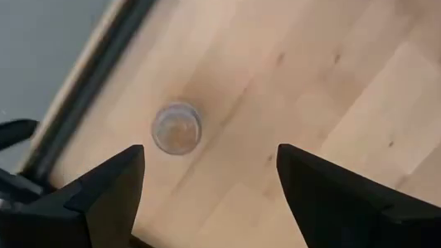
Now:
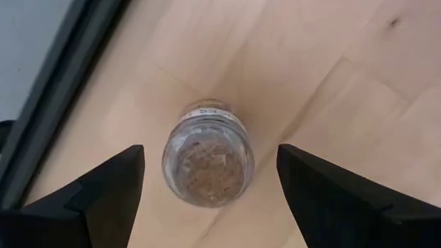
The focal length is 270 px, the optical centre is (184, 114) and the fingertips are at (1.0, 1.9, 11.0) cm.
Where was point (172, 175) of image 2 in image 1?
[157, 135]
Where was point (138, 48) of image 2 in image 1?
[136, 65]
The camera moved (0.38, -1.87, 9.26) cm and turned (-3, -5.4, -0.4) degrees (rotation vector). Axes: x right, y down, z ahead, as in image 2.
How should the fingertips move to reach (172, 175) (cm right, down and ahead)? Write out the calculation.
Same point in image 1: (157, 135)
Lens distortion: small
With the camera's turn undone = (157, 135) rotated by (3, 5.4, 0.4) degrees = (182, 121)
Disparity in y = 121 - 175 = -54 px
Pixels from centre = 121 - 114 = 7 px
Depth = (focal length · move down - pixels from centre · move ahead) / disparity = (270 · (-1.87) - 7 · 9.26) / (-54) = (-504.9 - 64.82) / (-54) = -569.72 / (-54) = 10.6 cm
Right of the camera = (x - centre x) · depth / focal length = (172 - 184) · 10.6 / 270 = -0.5 cm
Down from the camera = (y - centre y) · depth / focal length = (175 - 114) · 10.6 / 270 = 2.4 cm
From the fingertips = (right, down, depth) - fingertips = (-0.5, 2.4, 10.6) - (1.0, 1.9, 11.0) = (-1.5, 0.5, -0.4) cm
Between the fingers? yes
